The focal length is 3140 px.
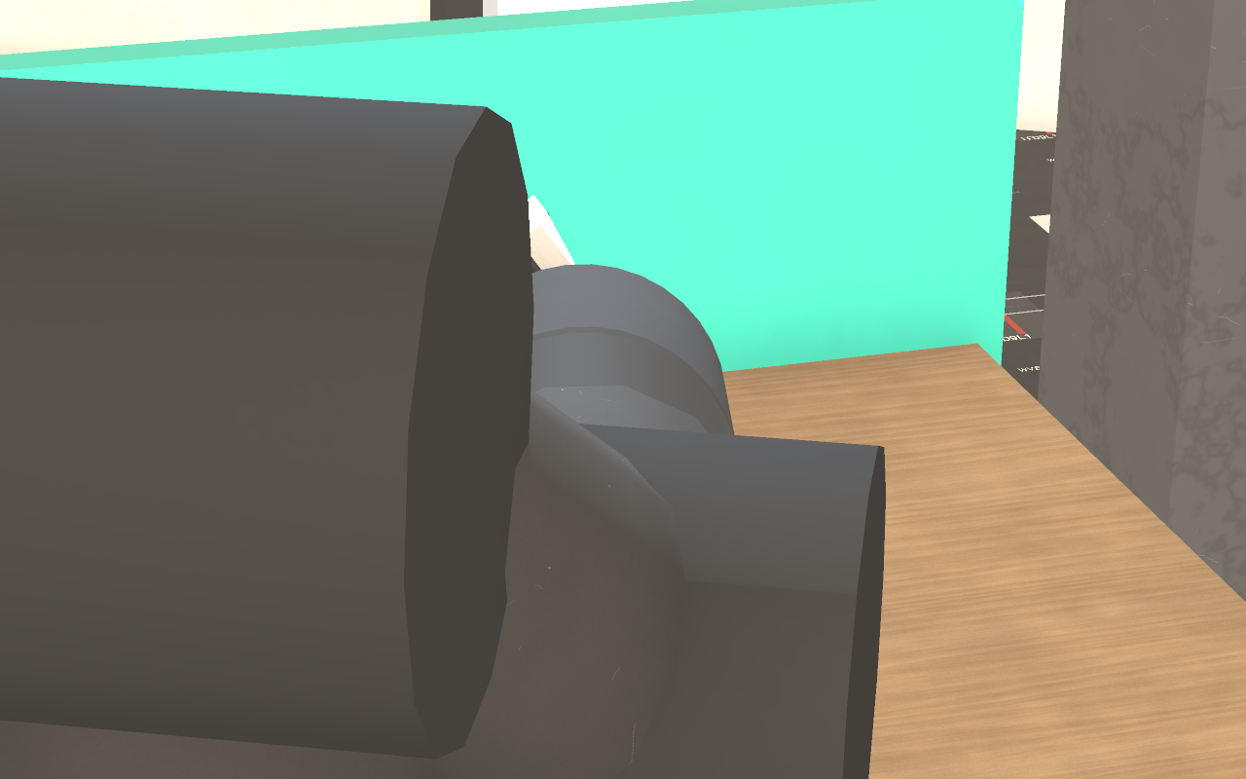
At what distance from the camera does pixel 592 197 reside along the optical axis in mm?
1293

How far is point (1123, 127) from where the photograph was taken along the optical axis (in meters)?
2.470

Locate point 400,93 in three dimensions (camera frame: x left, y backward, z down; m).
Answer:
(0.088, -1.251, -0.118)

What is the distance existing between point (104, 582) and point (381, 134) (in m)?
0.073

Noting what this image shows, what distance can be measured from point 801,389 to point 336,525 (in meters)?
0.920

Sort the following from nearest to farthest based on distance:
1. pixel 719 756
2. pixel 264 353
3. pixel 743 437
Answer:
pixel 264 353 → pixel 719 756 → pixel 743 437

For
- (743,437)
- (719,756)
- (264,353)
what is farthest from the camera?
(743,437)

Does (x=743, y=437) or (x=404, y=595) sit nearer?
(x=404, y=595)

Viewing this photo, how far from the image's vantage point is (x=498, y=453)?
0.478m

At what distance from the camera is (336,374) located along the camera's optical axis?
413 millimetres

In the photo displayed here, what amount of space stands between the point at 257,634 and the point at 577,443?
0.113 m

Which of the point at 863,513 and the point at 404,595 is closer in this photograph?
the point at 404,595

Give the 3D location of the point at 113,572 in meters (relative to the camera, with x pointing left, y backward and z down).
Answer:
(0.068, -0.421, 0.024)

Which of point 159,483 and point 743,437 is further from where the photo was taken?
point 743,437

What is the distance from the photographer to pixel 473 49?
125.2 centimetres

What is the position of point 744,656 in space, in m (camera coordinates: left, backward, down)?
(-0.021, -0.544, 0.046)

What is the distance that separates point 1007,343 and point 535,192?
227.8cm

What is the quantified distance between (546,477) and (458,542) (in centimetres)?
5.7

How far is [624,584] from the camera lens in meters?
0.528

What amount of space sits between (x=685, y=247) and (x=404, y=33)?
15.5cm

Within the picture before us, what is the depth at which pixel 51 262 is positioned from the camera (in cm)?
42.2

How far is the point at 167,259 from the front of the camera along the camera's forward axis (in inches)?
16.54

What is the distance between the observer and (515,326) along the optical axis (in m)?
0.485
